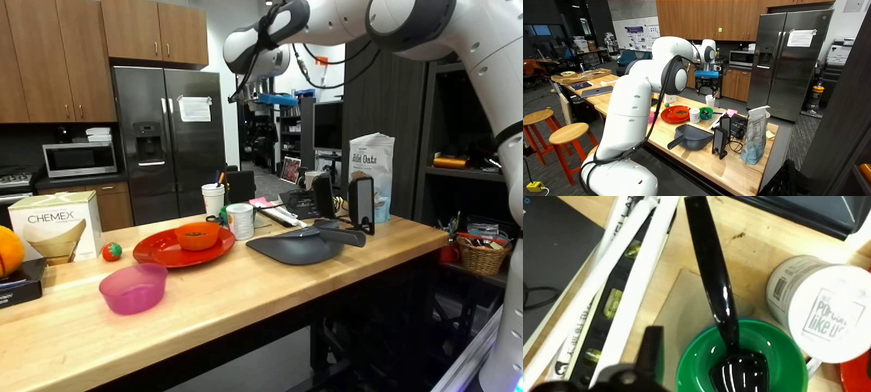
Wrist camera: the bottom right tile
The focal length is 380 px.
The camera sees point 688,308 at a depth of 37.7 cm.
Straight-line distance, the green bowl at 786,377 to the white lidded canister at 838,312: 9.5 cm.
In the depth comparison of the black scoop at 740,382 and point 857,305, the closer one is point 857,305.
